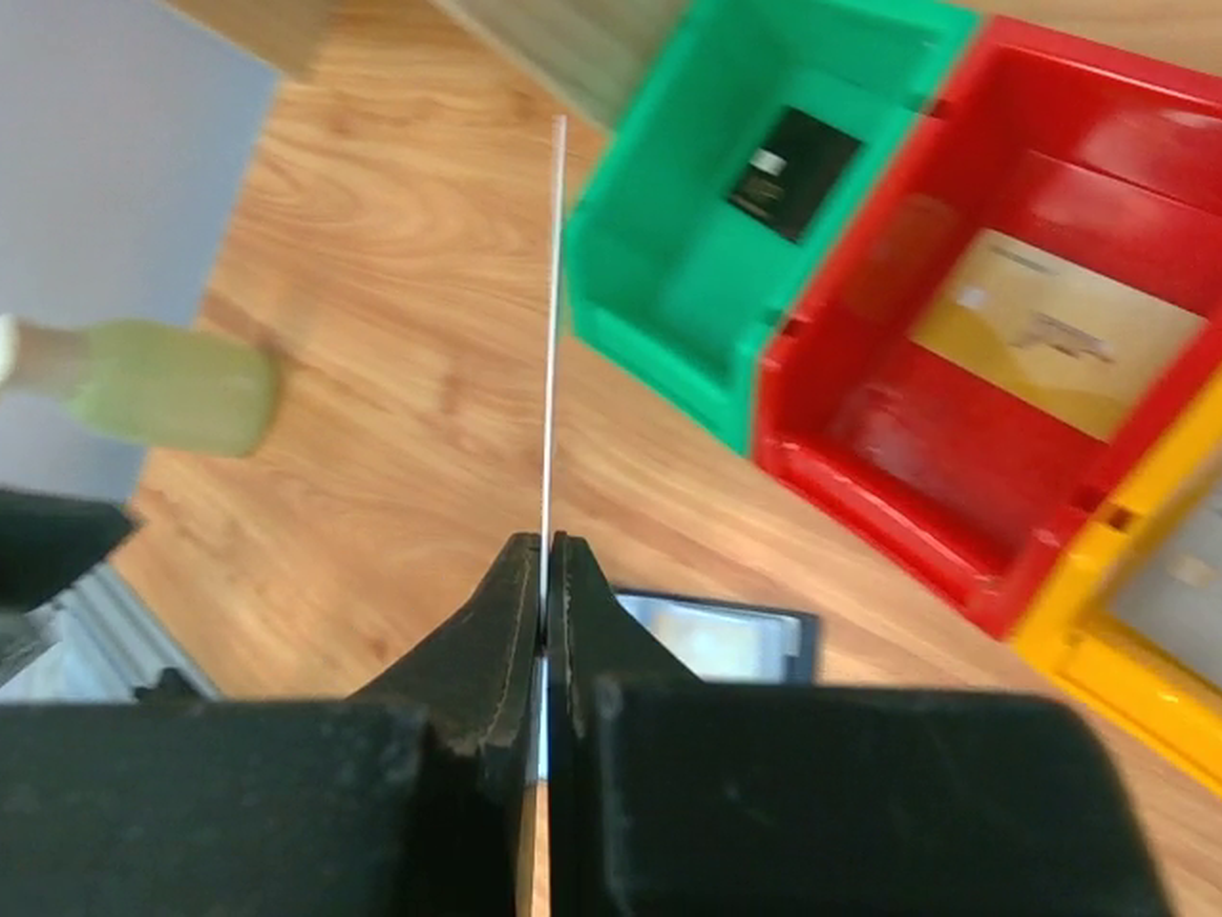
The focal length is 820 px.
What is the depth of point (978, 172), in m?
0.311
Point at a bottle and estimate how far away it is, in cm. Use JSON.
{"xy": [167, 386], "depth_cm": 55.3}
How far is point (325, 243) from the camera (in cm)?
61.0
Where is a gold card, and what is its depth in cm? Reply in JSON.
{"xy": [1043, 325], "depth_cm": 31.8}
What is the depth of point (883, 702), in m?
0.034
